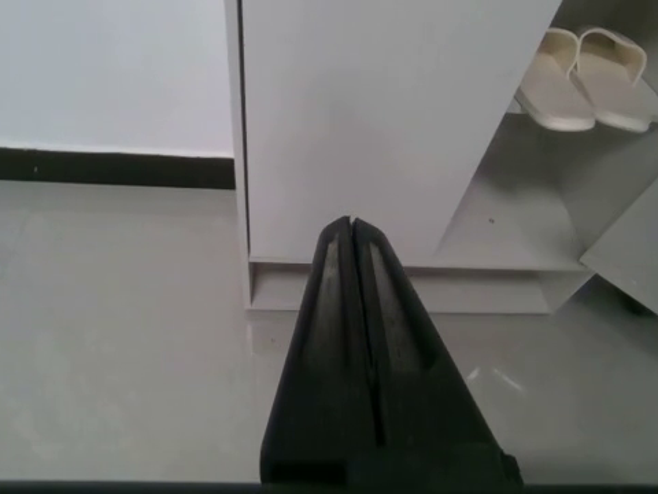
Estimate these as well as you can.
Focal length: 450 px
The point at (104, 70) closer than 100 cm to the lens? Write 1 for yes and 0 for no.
1
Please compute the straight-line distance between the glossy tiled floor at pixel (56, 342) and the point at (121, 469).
approx. 22.4 cm
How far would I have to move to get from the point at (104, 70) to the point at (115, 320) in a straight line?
approx. 39.3 cm
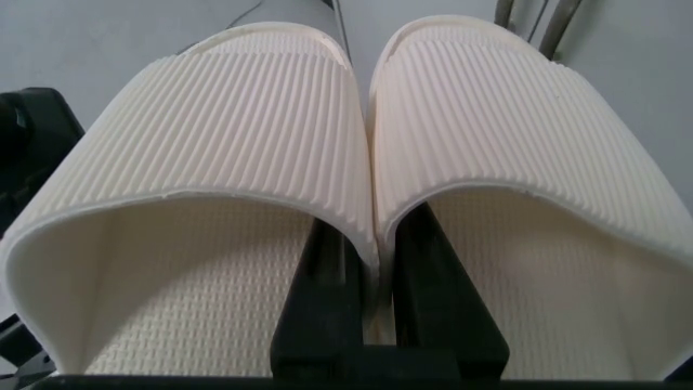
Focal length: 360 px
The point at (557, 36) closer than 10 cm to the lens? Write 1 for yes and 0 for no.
0
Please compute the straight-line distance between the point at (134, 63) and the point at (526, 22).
approx. 140.4 cm
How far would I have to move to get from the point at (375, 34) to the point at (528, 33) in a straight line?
approx. 24.8 cm
